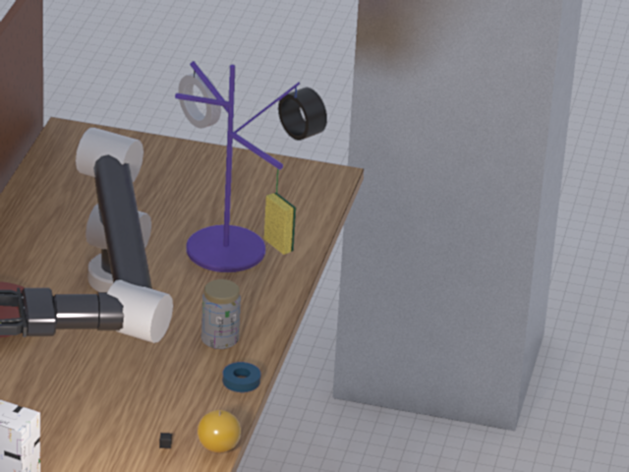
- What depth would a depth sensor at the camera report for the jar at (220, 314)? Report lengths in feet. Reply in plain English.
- The image puts the jar at (220, 314) at a depth of 16.6 ft.
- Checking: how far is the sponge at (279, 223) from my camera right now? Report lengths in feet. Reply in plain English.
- In this image, the depth of the sponge at (279, 223) is roughly 16.9 ft.
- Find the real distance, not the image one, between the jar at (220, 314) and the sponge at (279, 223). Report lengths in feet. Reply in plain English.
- The vector from the jar at (220, 314) to the sponge at (279, 223) has a length of 0.7 ft.
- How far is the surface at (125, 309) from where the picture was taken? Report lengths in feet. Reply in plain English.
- The distance from the camera to the surface at (125, 309) is 15.6 ft.
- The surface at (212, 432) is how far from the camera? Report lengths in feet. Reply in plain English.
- The depth of the surface at (212, 432) is 15.8 ft.
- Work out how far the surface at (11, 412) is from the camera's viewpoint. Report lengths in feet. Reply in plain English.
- From the lens, the surface at (11, 412) is about 15.2 ft away.
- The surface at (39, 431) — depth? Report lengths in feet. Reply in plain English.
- The distance from the camera to the surface at (39, 431) is 15.3 ft.
